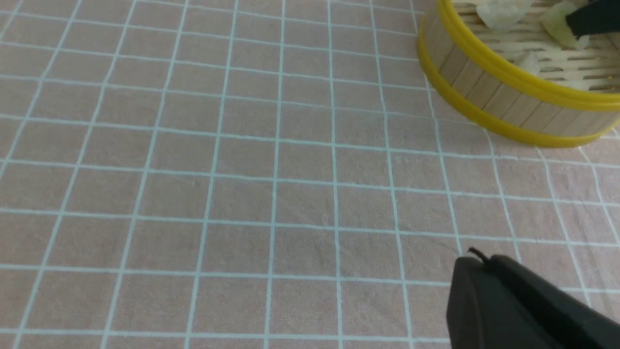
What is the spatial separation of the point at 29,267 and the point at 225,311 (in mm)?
126

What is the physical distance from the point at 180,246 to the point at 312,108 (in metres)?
0.17

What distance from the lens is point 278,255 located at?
12.04 inches

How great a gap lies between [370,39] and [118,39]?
0.785 feet

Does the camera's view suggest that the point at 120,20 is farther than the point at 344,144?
Yes

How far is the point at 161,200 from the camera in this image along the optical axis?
31.5 cm

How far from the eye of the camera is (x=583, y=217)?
1.191 ft

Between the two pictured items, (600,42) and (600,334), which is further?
(600,42)

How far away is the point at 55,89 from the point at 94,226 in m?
0.13

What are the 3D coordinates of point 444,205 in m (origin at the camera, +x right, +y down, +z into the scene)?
(0.105, 0.021, 0.349)

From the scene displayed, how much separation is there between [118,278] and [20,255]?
64 millimetres

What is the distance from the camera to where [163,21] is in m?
0.41

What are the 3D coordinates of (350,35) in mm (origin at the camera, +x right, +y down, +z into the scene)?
(39, -146, 444)

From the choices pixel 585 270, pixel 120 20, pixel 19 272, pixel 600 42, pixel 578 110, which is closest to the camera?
pixel 19 272

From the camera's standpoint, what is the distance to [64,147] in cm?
32.7

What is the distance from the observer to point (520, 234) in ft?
1.13

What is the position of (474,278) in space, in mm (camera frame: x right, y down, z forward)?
(38, 23, 102)

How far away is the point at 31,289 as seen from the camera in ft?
0.88

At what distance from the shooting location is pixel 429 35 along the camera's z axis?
1.368ft

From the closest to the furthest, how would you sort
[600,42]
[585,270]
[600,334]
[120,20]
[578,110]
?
1. [600,334]
2. [585,270]
3. [578,110]
4. [120,20]
5. [600,42]

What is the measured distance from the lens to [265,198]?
0.33 meters

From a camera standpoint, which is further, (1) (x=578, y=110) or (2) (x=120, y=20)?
(2) (x=120, y=20)
